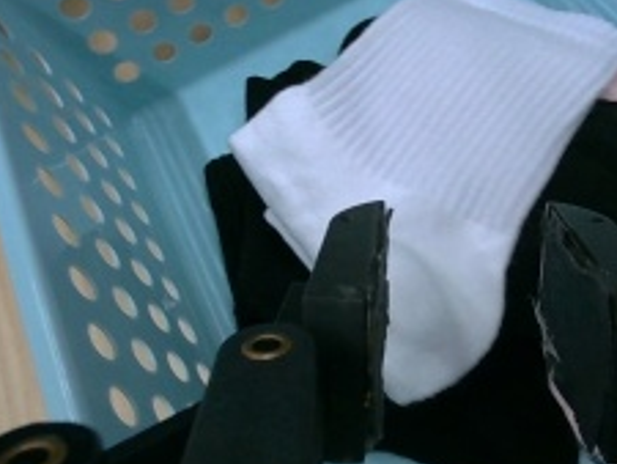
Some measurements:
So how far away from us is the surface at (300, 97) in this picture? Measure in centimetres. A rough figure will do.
approximately 17 centimetres
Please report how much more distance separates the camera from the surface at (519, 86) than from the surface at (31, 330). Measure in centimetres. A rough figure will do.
approximately 4 centimetres
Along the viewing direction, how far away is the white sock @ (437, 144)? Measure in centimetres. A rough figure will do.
approximately 16 centimetres
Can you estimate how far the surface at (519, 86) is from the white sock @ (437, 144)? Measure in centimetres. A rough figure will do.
approximately 3 centimetres
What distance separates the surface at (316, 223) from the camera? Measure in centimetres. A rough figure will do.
approximately 16 centimetres
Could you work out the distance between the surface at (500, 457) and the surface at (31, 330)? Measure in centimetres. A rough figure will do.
approximately 11 centimetres
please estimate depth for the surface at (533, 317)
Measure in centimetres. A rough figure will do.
approximately 15 centimetres
